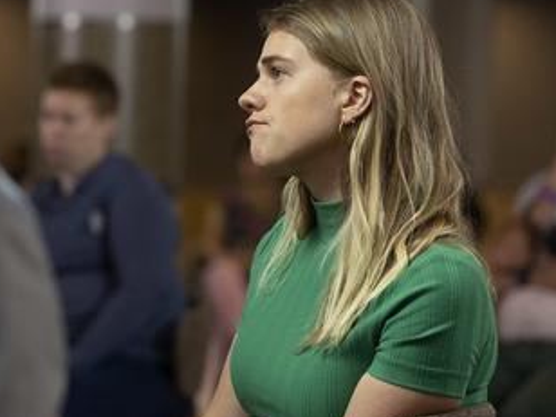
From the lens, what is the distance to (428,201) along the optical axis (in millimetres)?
2671

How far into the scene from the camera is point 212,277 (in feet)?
24.4

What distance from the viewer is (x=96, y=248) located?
16.7ft

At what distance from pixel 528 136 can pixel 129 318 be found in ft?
38.8

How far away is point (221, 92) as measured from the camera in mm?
16431

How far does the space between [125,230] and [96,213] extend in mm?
96

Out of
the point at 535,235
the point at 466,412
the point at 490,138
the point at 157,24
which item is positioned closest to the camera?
the point at 466,412

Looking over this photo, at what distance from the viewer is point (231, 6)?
16.4 meters

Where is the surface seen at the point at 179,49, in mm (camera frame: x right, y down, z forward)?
(-343, -553, 7200)

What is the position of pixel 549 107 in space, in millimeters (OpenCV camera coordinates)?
(2151, -802, 16494)

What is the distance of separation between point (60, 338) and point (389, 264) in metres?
1.19

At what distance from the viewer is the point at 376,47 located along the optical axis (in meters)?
2.71

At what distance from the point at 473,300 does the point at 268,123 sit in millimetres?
395

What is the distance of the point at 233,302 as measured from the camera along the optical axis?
23.5ft

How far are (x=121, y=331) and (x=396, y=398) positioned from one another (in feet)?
8.04

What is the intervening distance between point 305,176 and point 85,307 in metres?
2.31

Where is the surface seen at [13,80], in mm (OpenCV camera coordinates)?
(-2119, -1027, 16517)

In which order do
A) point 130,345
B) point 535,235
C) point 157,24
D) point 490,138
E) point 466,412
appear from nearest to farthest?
point 466,412, point 130,345, point 535,235, point 157,24, point 490,138

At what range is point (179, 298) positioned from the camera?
508 cm

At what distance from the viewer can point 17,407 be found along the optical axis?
140 cm

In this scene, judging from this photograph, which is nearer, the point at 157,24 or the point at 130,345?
the point at 130,345

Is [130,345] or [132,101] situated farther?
[132,101]
